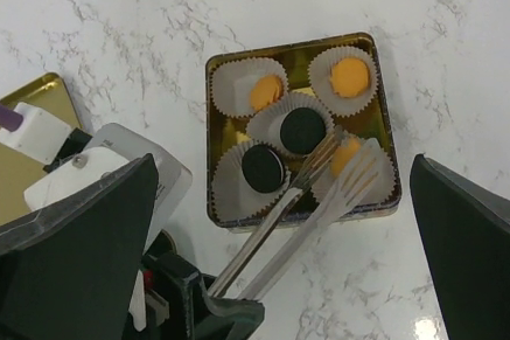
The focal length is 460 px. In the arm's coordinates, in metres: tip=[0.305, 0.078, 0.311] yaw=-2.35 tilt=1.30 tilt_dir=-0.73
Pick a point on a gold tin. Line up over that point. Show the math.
Gold tin: at (226, 131)
Going straight down, the gripper lands at: (346, 262)
Offset right in the image ≈ -0.112 m
Offset up in the image ≈ 0.129 m
Image right, in the arm's axes = (cos(yaw), sin(yaw)) = (cos(-2.35), sin(-2.35)) = (-0.703, -0.711)
Image up, in the arm's axes = (-sin(yaw), cos(yaw)) = (0.711, -0.703)
Move = offset right × image right + offset up × image up = -0.112 × (-0.703, -0.711) + 0.129 × (0.711, -0.703) = (0.170, -0.011) m
Target = tip + move = (0.305, 0.078) + (0.170, -0.011) = (0.475, 0.067) m
Distance to move = √(0.170² + (-0.011)²) = 0.170 m
Lined up before the move (within 0.02 m)? 0.170 ≥ 0.02, so no
